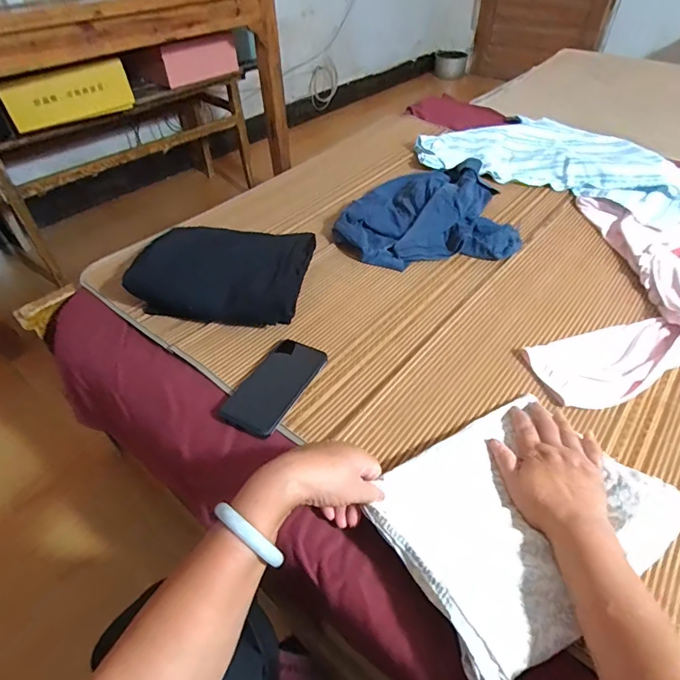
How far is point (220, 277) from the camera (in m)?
0.691
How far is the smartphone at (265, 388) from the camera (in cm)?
59.3
